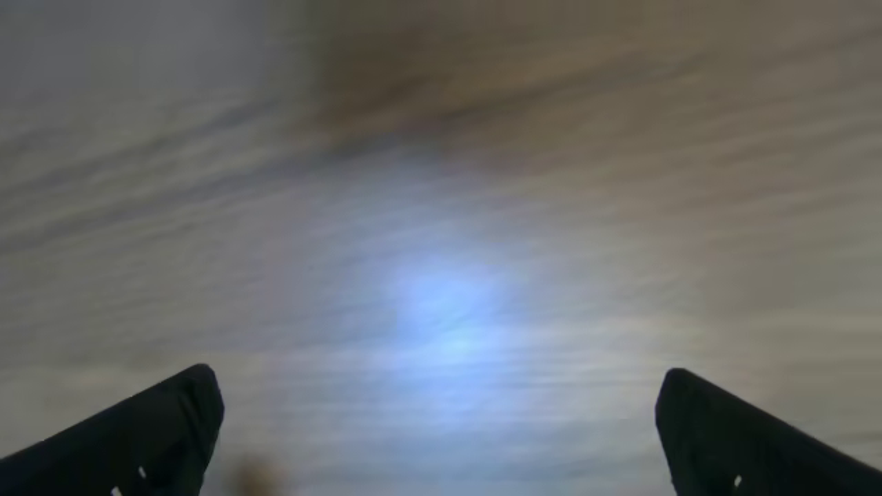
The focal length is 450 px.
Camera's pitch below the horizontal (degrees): 80
